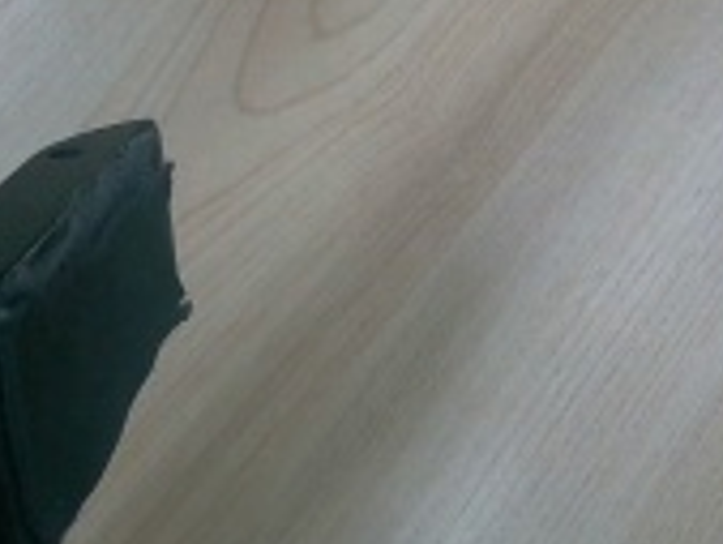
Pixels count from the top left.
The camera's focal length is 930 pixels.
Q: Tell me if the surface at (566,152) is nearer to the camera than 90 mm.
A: No.
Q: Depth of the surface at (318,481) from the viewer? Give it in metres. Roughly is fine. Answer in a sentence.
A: In camera coordinates, the surface at (318,481) has a depth of 0.17 m.
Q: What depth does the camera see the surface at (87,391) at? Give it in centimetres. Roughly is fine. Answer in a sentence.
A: The estimated depth of the surface at (87,391) from the camera is 9 cm.
